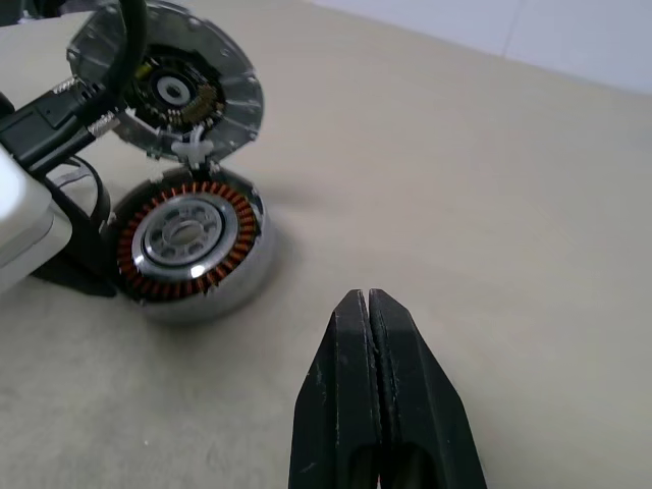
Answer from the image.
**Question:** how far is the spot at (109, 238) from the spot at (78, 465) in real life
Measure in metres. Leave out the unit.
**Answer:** 0.104

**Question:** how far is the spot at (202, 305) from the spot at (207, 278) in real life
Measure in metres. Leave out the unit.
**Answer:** 0.013

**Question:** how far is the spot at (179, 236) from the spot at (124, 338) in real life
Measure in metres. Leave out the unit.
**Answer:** 0.057

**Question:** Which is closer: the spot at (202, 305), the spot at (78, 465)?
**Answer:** spot at (78, 465)

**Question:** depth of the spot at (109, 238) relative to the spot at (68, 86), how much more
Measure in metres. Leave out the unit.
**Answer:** 0.058

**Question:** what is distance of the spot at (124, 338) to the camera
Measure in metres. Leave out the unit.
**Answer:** 0.197

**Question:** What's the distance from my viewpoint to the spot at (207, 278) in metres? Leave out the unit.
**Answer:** 0.191

